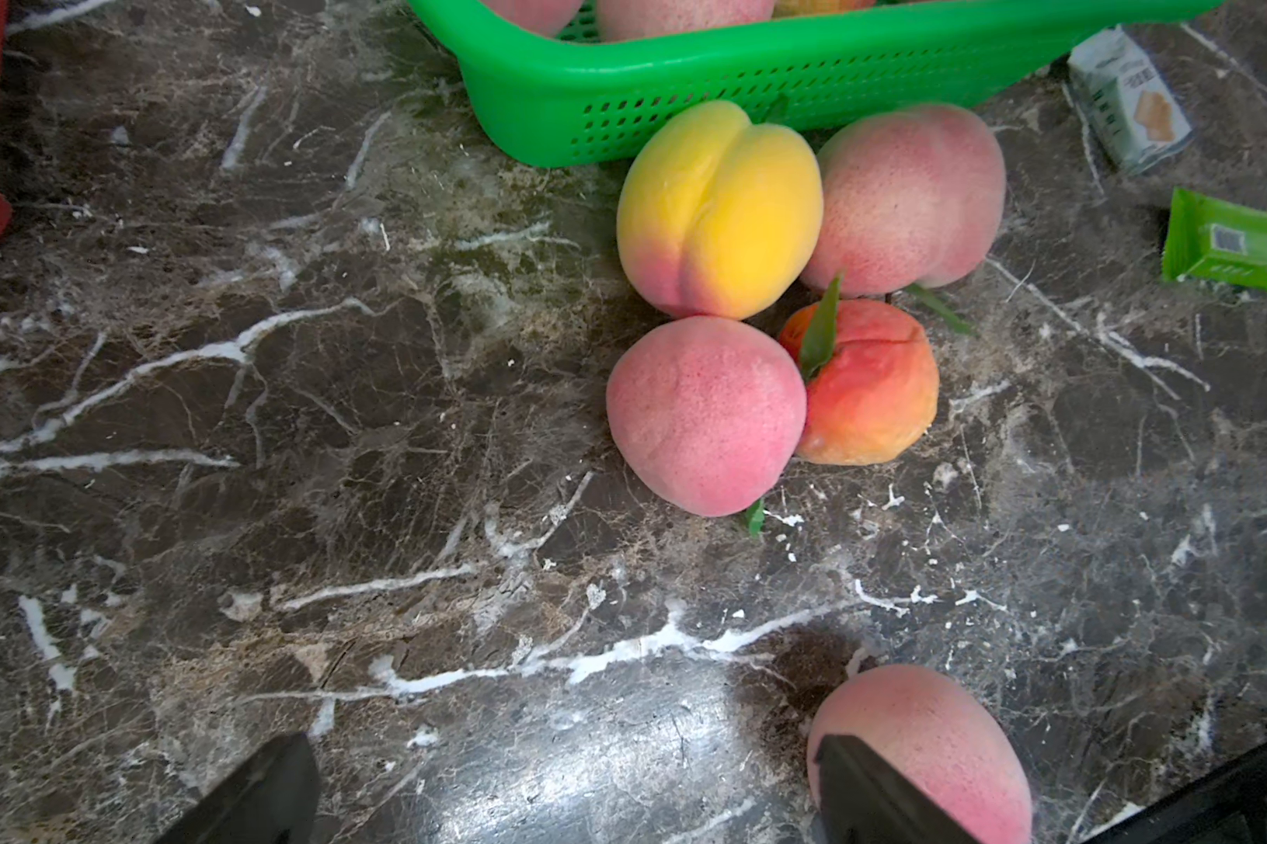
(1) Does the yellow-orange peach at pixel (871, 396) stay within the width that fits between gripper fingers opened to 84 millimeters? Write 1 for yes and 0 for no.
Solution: 1
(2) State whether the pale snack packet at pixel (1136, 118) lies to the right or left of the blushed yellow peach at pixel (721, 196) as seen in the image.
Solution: Right
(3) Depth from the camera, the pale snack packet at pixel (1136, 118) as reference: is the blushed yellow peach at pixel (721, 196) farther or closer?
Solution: Closer
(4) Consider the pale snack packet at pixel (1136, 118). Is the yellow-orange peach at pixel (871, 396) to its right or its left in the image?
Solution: Left
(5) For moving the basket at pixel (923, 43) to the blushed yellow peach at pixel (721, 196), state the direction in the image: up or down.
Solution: Down
